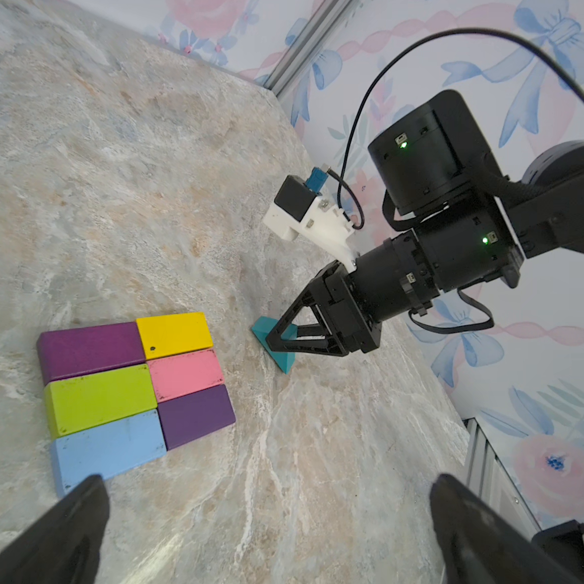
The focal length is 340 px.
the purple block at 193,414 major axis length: 56 millimeters
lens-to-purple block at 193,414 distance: 246 millimeters
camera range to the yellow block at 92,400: 206 millimeters
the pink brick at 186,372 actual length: 55 millimeters
